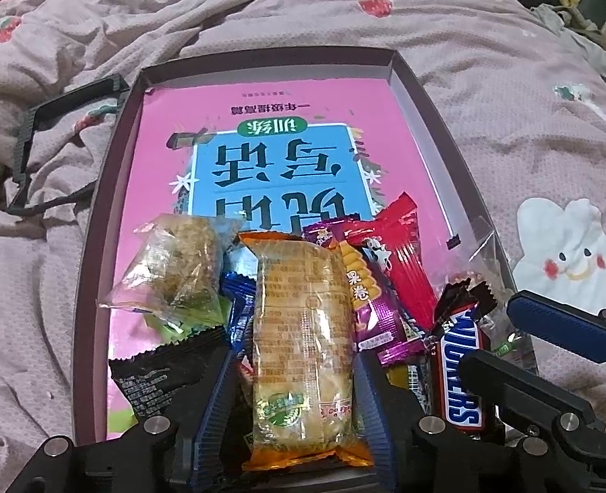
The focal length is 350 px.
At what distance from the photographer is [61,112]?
253 millimetres

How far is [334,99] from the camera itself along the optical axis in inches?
10.66

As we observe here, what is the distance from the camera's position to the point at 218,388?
9.4cm

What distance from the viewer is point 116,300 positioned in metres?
0.153

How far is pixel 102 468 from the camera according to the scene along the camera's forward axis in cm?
6.0

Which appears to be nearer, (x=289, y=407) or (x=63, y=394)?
(x=289, y=407)

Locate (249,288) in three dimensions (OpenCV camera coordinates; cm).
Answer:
(-2.5, 1.9, 16.2)

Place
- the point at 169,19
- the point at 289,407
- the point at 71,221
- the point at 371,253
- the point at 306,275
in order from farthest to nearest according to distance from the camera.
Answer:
the point at 169,19
the point at 71,221
the point at 371,253
the point at 306,275
the point at 289,407

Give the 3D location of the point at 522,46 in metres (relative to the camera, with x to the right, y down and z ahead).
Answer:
(0.319, -0.296, 0.377)

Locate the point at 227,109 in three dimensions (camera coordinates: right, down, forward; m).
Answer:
(-0.060, -0.110, 0.262)

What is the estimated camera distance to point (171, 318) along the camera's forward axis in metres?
0.163

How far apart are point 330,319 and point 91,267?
0.445ft

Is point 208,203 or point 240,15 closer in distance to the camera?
point 208,203

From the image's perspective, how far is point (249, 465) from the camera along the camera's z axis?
108 mm

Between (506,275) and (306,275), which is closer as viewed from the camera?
(306,275)

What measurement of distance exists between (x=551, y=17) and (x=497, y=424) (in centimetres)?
169.1

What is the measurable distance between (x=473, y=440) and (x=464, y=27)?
1.676 feet

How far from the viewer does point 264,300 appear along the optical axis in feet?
0.447

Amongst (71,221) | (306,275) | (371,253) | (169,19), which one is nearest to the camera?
(306,275)

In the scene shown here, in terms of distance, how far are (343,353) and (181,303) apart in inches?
3.17

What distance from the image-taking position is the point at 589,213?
225 millimetres

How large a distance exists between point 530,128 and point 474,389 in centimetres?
27.6

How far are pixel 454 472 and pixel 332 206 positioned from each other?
17.7cm
